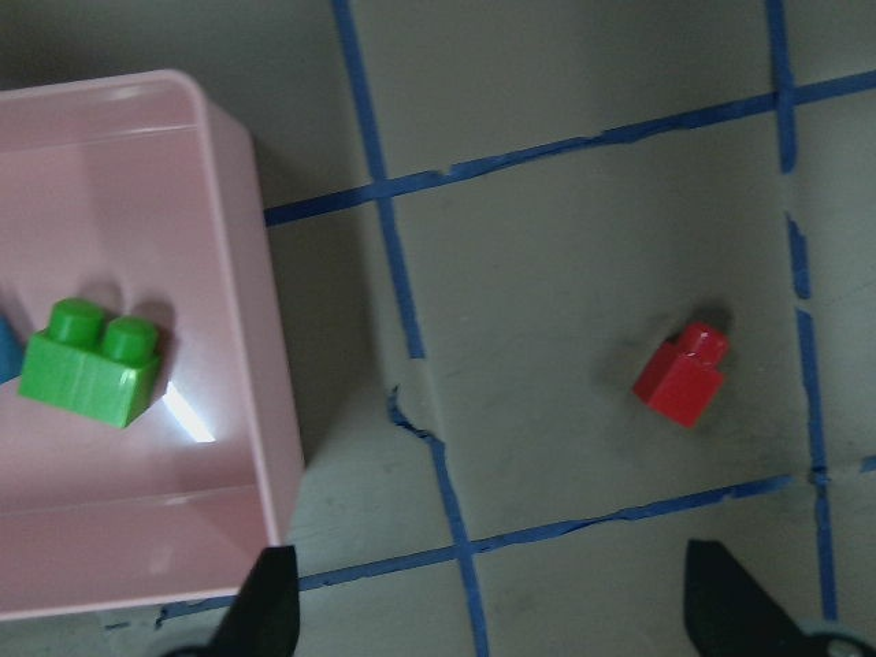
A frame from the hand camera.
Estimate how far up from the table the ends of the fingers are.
The drop is 237 mm.

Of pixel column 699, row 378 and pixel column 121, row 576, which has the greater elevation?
Pixel column 121, row 576 is higher.

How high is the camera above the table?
The camera is at 380 mm.

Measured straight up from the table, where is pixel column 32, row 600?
Its height is 92 mm.

